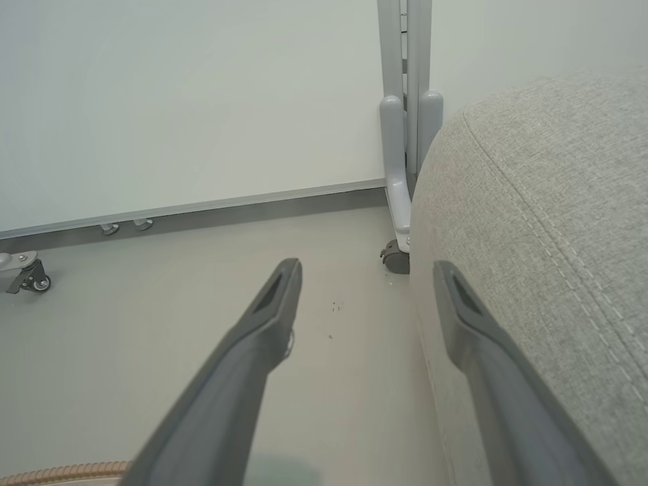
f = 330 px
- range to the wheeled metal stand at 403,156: 61.0 cm
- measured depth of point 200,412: 6.4 cm
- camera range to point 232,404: 6.8 cm
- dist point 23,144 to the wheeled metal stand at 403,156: 70.0 cm
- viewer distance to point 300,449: 40.3 cm
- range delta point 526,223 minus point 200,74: -38.5 cm
